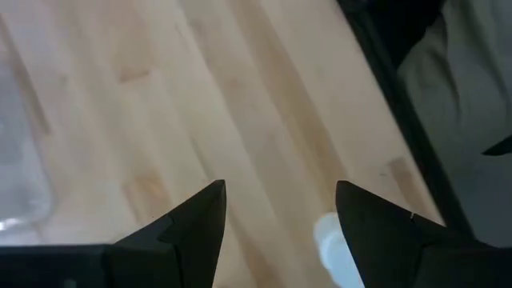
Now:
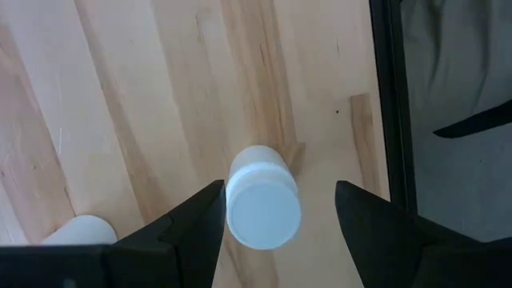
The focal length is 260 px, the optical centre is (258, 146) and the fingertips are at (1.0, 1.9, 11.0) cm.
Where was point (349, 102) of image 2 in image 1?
[388, 166]
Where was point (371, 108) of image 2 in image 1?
[407, 167]
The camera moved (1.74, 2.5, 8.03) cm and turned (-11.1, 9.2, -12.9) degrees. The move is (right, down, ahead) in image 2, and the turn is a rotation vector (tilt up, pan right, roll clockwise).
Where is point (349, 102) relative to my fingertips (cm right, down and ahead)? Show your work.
Same point in image 1: (388, 166)
Lens distortion: small
Corrected for the turn = (388, 166) rotated by (11.1, -9.2, 12.9) degrees = (337, 138)
Shift in y = 138 − 102 = 36 px
Pixels from centre = 138 − 146 = -8 px
Depth = (focal length × move down − pixels from centre × move ahead) ÷ shift = (260 × 2.5 − (-8) × 8.03) ÷ 36 = (650 − (-64.24)) ÷ 36 = 714.24 ÷ 36 = 19.8 cm
Right of the camera = (x − centre x) × depth ÷ focal length = (349 − 258) × 19.8 ÷ 260 = 6.9 cm
Down from the camera = (y − centre y) × depth ÷ focal length = (102 − 146) × 19.8 ÷ 260 = -3.4 cm
Offset = (right, down, depth) − fingertips = (6.9, -3.4, 19.8) − (1.0, 1.9, 11.0) = (5.9, -5.3, 8.8) cm
Would closing now pinch that exact spot? no
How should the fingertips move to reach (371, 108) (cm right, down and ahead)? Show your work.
Same point in image 1: (407, 167)
Lens distortion: small
Corrected for the turn = (407, 167) rotated by (11.1, -9.2, 12.9) degrees = (353, 143)
Shift in y = 143 − 108 = 35 px
Pixels from centre = 143 − 146 = -3 px
Depth = (focal length × move down − pixels from centre × move ahead) ÷ shift = (260 × 2.5 − (-3) × 8.03) ÷ 35 = (650 − (-24.09)) ÷ 35 = 674.09 ÷ 35 = 19.3 cm
Right of the camera = (x − centre x) × depth ÷ focal length = (371 − 258) × 19.3 ÷ 260 = 8.4 cm
Down from the camera = (y − centre y) × depth ÷ focal length = (108 − 146) × 19.3 ÷ 260 = -2.8 cm
Offset = (right, down, depth) − fingertips = (8.4, -2.8, 19.3) − (1.0, 1.9, 11.0) = (7.4, -4.7, 8.3) cm
Would closing now pinch that exact spot? no
